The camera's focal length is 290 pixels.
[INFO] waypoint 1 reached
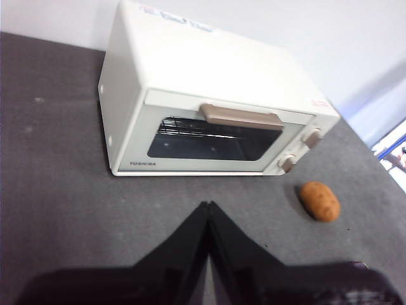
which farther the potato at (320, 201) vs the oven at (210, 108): potato
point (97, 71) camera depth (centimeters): 62.1
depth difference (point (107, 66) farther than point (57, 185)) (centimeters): 6.5
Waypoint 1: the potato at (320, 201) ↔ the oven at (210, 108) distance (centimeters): 34.9
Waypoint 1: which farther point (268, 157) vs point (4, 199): point (268, 157)
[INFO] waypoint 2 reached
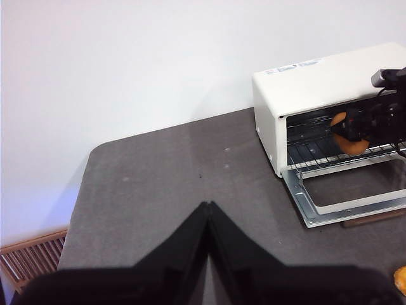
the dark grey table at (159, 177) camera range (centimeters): 79.3
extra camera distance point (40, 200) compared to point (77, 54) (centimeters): 25.5
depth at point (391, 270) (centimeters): 49.4
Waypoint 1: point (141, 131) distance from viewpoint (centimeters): 38.1
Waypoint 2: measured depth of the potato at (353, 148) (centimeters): 58.1
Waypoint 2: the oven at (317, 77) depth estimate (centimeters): 63.6
